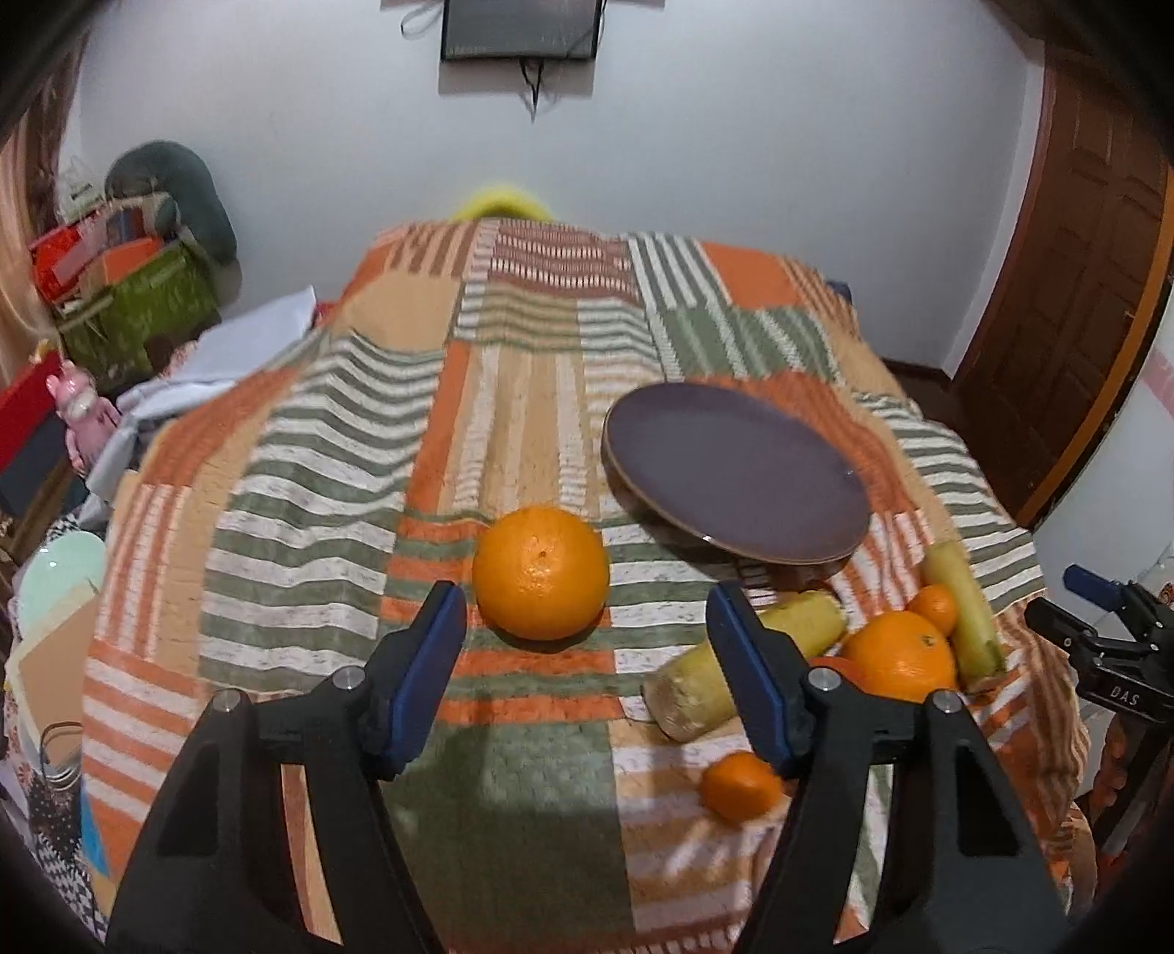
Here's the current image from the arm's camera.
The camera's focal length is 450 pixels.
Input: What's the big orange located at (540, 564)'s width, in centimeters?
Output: 6.2 cm
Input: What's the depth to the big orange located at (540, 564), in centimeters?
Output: 18.9 cm
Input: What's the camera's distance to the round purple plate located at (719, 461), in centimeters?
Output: 30.5 cm
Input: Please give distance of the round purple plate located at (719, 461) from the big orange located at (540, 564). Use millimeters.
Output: 168 mm
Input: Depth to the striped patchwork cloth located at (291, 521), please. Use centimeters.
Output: 21.2 cm
